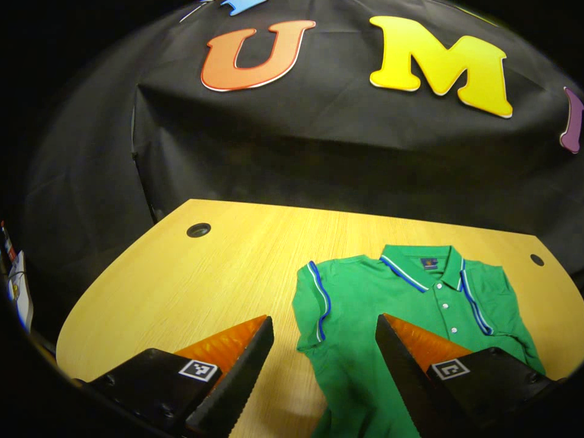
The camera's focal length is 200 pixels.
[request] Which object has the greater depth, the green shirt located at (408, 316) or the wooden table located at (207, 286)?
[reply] The wooden table, it's more distant.
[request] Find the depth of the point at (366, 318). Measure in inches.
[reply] Roughly 8.0 inches.
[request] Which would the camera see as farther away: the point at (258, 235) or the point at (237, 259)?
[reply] It would be the point at (258, 235).
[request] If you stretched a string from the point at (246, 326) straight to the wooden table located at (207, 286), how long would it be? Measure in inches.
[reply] My estimate is 7.4 inches.
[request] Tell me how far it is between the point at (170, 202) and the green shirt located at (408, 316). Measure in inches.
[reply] 29.8 inches
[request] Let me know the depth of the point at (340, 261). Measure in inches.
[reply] It's roughly 11.6 inches from the lens.
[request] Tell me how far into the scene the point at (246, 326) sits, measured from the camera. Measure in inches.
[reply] Its depth is about 4.5 inches.
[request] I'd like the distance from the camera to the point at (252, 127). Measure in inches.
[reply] The camera is 16.1 inches from the point at (252, 127).
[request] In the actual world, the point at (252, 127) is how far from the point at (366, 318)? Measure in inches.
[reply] Approximately 18.7 inches.
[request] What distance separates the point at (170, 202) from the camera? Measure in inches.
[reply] That's 24.0 inches.
